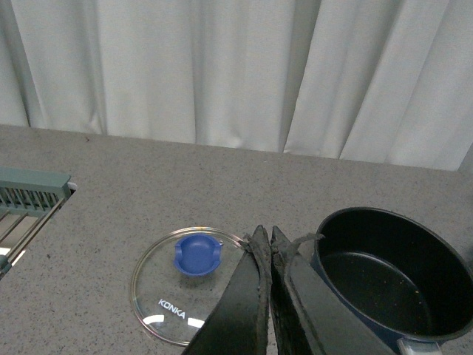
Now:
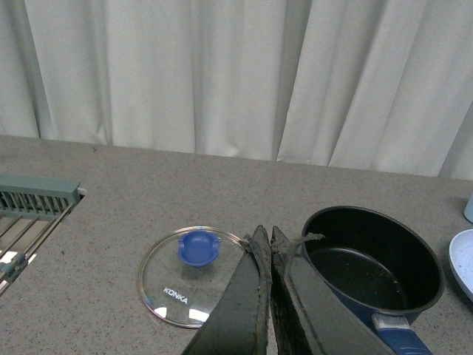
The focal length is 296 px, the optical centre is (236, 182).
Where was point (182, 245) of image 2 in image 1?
[179, 252]
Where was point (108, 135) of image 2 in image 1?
[102, 124]
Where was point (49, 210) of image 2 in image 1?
[38, 205]
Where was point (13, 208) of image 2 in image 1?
[0, 202]
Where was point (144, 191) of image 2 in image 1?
[140, 187]
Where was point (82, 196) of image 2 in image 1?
[73, 191]
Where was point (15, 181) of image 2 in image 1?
[0, 174]
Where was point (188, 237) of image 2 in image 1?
[187, 241]
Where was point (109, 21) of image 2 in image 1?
out of view
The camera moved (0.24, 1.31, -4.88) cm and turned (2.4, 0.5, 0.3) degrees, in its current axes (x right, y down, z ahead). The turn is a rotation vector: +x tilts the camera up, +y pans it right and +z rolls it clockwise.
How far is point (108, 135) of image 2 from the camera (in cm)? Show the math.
Same point in image 1: (102, 124)
Lens distortion: small
With the camera's turn undone = (102, 124) rotated by (-2.4, -0.5, -0.3) degrees = (100, 137)
Disparity in x = 100 - 108 = -8 px, too small to triangulate
Depth by eye ~ 72.4 cm
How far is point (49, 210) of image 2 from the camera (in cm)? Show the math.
Same point in image 1: (38, 205)
Lens distortion: small
With the camera's turn undone = (38, 205) rotated by (-2.4, -0.5, -0.3) degrees = (34, 219)
Disparity in x = 34 - 49 = -15 px
Pixels from centre = 34 - 236 = -202 px
Depth = (focal length * move right - pixels from centre * move ahead) / disparity = (296 * 0.24 - (-202) * (-4.88)) / (-15) = (71.04 - 985.76) / (-15) = -914.72 / (-15) = 61.0 cm
